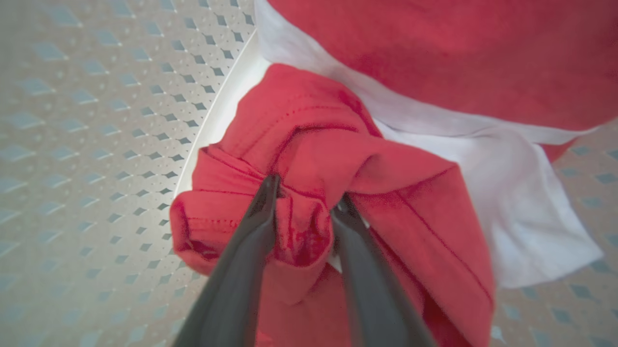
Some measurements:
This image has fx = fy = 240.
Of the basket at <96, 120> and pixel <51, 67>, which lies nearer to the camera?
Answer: Pixel <51, 67>.
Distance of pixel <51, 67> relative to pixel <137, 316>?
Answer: 12.1 centimeters.
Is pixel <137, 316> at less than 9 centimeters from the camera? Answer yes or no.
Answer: No.
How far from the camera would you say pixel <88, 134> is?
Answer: 10.0 centimeters.
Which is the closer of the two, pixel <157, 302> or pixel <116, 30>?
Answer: Pixel <116, 30>.
